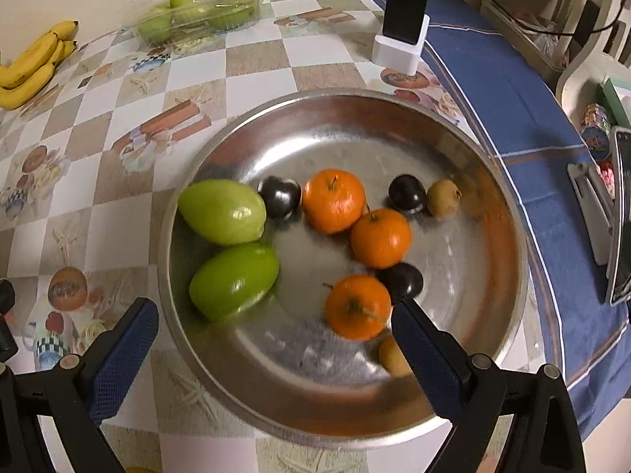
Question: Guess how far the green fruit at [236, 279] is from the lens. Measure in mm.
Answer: 153 millimetres

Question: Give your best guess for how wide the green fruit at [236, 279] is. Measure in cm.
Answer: 3.5 centimetres

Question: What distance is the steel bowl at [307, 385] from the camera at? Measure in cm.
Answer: 14.9 centimetres

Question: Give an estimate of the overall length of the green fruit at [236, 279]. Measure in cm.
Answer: 5.4 centimetres

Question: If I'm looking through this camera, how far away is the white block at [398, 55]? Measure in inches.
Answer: 9.0 inches

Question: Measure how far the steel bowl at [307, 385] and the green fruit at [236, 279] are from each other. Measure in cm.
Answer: 7.6 centimetres

